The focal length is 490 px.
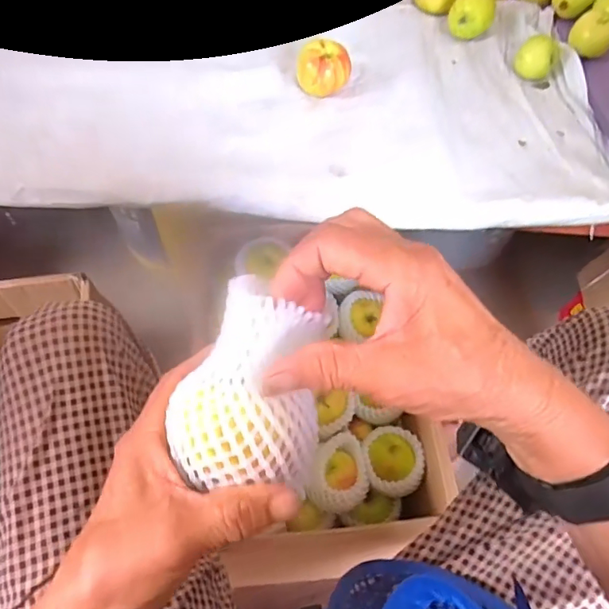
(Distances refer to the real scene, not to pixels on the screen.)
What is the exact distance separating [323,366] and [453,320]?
0.204 ft

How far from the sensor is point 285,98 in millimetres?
599

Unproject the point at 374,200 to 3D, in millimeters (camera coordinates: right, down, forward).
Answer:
(73, -108, 516)

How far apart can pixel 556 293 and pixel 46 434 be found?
871mm

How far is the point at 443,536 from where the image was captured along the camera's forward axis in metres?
0.371

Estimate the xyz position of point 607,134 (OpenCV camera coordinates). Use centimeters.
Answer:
(36.8, -20.7, 60.3)

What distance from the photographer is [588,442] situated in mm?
224

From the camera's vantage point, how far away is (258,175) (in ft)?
1.721

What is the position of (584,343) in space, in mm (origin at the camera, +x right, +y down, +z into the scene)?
(243, 34, 429)

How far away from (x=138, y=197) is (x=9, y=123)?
0.198 m

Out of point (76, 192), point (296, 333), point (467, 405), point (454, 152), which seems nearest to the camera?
point (467, 405)

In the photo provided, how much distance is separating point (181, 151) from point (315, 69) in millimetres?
185

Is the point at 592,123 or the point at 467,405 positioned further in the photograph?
the point at 592,123

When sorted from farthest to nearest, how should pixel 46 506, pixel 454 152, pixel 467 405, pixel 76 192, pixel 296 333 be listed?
pixel 454 152 > pixel 76 192 > pixel 46 506 > pixel 296 333 > pixel 467 405

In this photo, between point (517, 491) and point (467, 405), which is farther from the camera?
point (517, 491)

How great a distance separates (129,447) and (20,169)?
15.81 inches

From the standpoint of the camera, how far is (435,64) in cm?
66.9

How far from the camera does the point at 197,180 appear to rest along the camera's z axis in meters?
0.519

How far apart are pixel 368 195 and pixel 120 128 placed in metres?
0.295

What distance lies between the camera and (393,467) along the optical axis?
0.578m

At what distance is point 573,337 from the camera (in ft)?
1.460

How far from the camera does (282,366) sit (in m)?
0.233

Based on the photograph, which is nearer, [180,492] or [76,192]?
[180,492]
